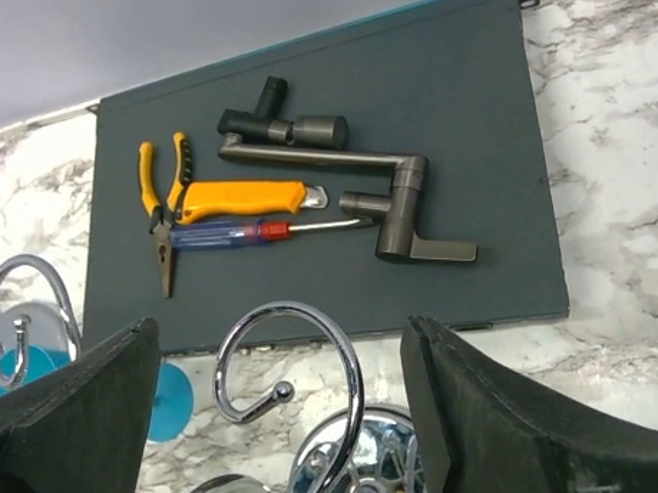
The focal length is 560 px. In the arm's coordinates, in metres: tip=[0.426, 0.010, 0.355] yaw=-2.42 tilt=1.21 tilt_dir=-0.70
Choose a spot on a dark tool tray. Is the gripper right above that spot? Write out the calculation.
Dark tool tray: at (426, 79)
Spot straight below the gripper: (463, 397)
Offset right in the picture ≈ 0.002 m
Offset up in the picture ≈ 0.261 m
Picture right, in the arm's axes = (cos(yaw), sin(yaw)) = (cos(-2.42), sin(-2.42)) = (-0.751, -0.661)
Picture up, in the arm's axes = (-sin(yaw), cos(yaw)) = (0.661, -0.751)
Move = offset right × picture right + offset up × picture up = 0.002 × (-0.751, -0.661) + 0.261 × (0.661, -0.751) = (0.171, -0.197) m
New position = tip + move = (0.426, 0.010) + (0.171, -0.197) = (0.597, -0.187) m
Distance to move = √(0.171² + (-0.197)²) = 0.261 m
Lined up (within 0.02 m)? 0.261 ≥ 0.02, so no
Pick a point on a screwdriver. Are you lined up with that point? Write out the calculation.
Screwdriver: at (222, 234)
Spot straight below the gripper: (463, 397)
Offset right in the picture ≈ -0.186 m
Offset up in the picture ≈ 0.145 m
Picture right, in the arm's axes = (cos(yaw), sin(yaw)) = (cos(-2.42), sin(-2.42)) = (-0.751, -0.661)
Picture up, in the arm's axes = (-sin(yaw), cos(yaw)) = (0.661, -0.751)
Move = offset right × picture right + offset up × picture up = -0.186 × (-0.751, -0.661) + 0.145 × (0.661, -0.751) = (0.236, 0.014) m
New position = tip + move = (0.426, 0.010) + (0.236, 0.014) = (0.662, 0.024) m
Distance to move = √(0.236² + 0.014²) = 0.236 m
Lined up (within 0.02 m)? 0.236 ≥ 0.02, so no
